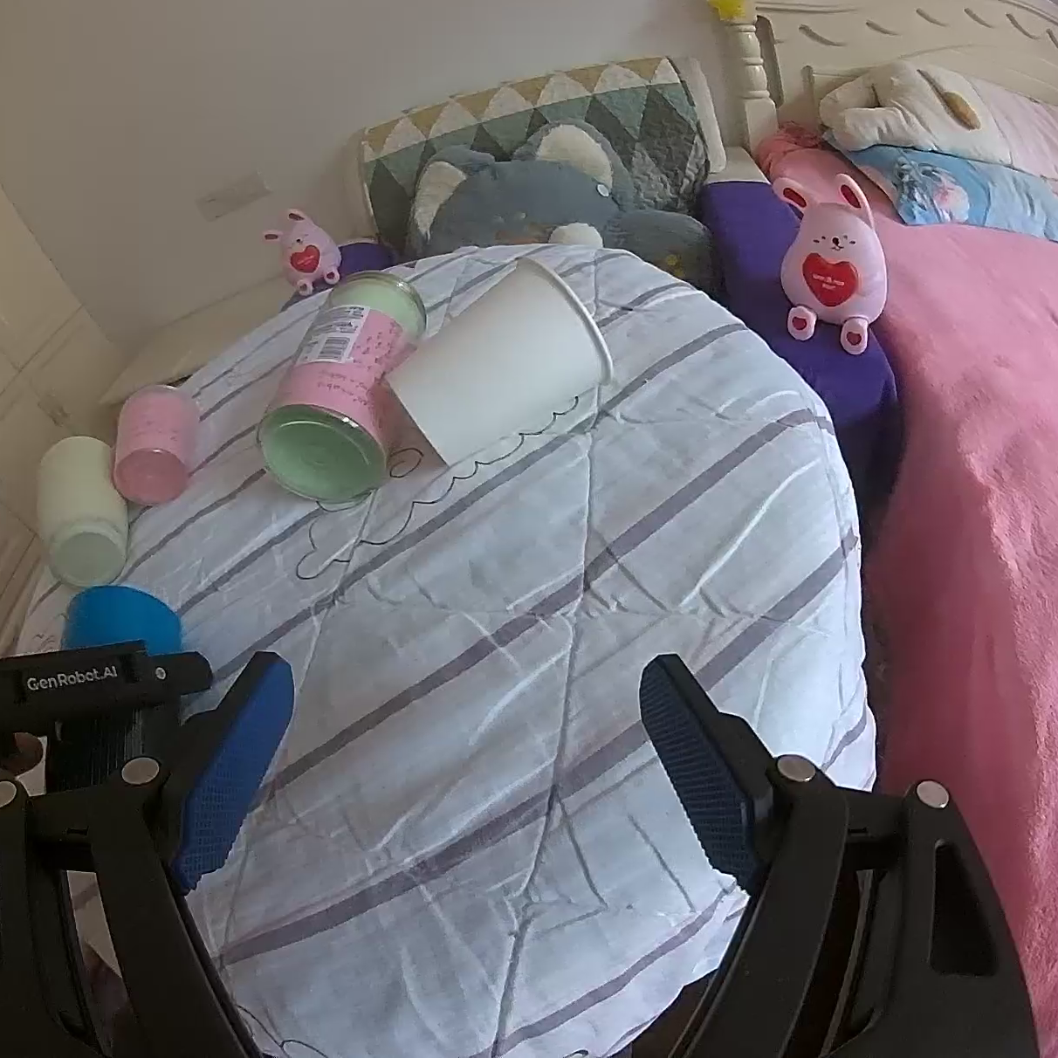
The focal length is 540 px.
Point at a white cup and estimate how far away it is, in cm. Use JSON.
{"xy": [525, 350], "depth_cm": 22.3}
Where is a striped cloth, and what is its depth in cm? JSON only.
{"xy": [466, 862], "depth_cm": 14.3}
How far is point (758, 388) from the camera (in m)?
0.225
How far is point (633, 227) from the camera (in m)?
0.714
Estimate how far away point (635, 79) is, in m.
0.693
